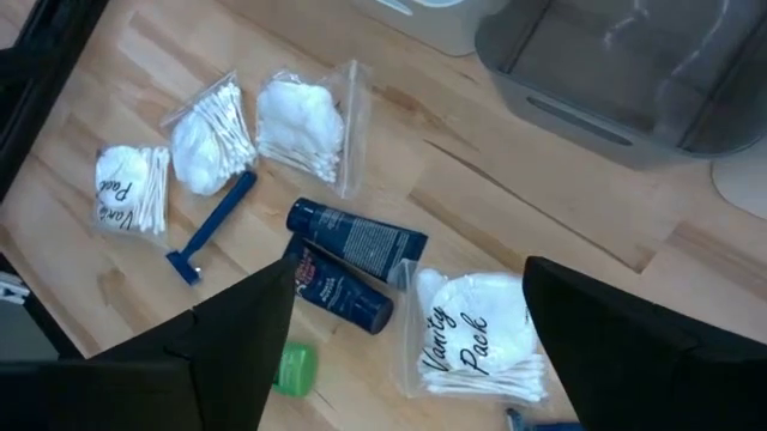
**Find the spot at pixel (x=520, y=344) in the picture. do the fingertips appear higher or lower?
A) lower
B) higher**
B)

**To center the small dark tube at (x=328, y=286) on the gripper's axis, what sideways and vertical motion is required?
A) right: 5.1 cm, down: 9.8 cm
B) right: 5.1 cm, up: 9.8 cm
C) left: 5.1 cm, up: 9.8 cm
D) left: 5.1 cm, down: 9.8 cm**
D)

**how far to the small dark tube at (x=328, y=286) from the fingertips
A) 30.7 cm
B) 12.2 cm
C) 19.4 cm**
C)

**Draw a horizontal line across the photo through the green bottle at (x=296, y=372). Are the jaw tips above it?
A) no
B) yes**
B)

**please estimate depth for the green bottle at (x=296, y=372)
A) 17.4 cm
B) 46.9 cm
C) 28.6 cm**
C)

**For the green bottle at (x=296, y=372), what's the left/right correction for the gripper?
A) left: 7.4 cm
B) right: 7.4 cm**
A)

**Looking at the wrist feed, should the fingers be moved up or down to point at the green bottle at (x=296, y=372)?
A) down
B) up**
A)

